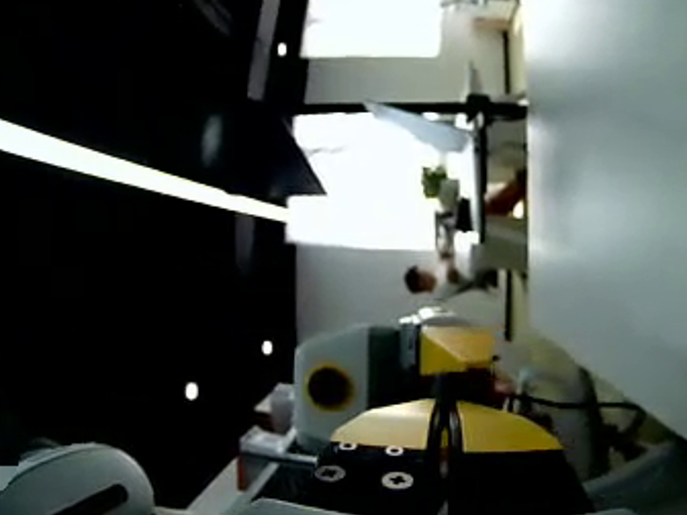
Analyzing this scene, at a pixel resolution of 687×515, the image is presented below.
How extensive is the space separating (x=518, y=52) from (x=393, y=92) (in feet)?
4.600

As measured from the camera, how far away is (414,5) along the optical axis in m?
4.087

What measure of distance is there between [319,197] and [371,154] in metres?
3.133

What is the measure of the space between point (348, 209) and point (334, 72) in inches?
59.58

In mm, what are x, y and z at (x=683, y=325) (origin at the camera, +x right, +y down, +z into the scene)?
(259, 65, 262)

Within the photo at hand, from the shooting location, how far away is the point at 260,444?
2614 mm

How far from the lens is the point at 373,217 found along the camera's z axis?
14.796ft

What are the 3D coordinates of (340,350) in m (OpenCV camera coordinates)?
(-0.003, 0.053, 0.247)

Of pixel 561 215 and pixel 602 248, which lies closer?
pixel 602 248

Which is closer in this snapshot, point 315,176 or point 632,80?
point 632,80

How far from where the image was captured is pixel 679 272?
0.888 ft

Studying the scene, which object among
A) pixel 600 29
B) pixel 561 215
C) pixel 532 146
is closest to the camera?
pixel 600 29

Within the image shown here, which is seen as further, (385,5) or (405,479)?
(385,5)

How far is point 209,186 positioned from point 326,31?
8.239 ft

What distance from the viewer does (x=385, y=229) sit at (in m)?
4.508

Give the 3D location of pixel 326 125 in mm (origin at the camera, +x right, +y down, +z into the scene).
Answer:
(-207, -1365, 4422)

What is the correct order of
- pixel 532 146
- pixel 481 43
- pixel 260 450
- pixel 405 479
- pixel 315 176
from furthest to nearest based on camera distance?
1. pixel 481 43
2. pixel 260 450
3. pixel 315 176
4. pixel 532 146
5. pixel 405 479

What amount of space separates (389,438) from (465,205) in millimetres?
1023

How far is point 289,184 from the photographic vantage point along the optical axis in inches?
52.23

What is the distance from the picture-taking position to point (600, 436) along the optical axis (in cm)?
141.1

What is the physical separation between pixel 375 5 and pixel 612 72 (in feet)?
15.002

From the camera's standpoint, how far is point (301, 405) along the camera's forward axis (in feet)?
0.801

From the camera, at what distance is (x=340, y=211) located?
4579 millimetres
